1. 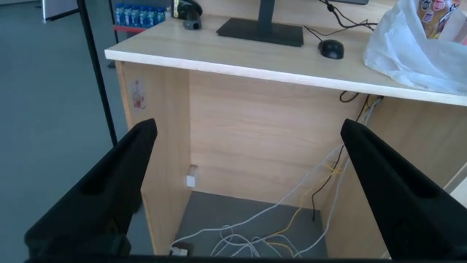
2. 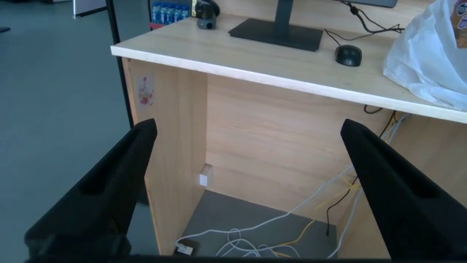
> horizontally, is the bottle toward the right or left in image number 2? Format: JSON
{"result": "left"}
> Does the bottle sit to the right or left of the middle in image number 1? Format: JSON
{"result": "left"}
